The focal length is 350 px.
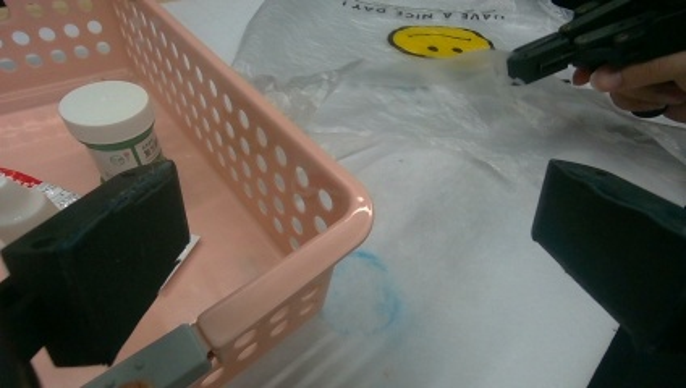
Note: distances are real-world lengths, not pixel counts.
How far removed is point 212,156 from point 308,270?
0.14 meters

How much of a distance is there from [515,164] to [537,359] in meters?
0.15

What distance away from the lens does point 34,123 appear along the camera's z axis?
23.8 cm

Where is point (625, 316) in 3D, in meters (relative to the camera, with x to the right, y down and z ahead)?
(0.052, 0.022, 0.064)

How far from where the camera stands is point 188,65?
0.19 meters

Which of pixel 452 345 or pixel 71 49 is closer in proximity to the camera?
pixel 452 345

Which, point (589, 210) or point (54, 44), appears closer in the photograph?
point (589, 210)

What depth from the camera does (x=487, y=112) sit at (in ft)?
1.03

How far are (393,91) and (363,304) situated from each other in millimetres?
204

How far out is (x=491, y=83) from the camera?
1.130ft

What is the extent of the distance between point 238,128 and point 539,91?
314 mm

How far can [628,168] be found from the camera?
0.927 ft

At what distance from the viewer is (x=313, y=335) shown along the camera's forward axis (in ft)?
0.56

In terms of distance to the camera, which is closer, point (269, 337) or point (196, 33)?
point (269, 337)

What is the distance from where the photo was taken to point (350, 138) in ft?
0.88

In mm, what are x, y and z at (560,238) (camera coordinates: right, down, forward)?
(47, 9, 75)

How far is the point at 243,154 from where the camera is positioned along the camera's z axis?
0.587ft

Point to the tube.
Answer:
(31, 188)
